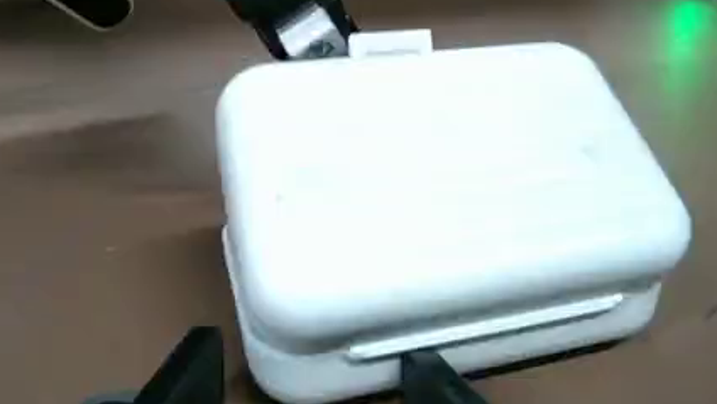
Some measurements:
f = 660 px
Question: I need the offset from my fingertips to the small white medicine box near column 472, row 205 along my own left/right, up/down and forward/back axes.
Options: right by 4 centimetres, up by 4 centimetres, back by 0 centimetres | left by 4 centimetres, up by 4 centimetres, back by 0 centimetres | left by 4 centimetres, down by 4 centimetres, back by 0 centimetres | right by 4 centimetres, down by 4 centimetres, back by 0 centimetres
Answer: right by 4 centimetres, up by 4 centimetres, back by 0 centimetres

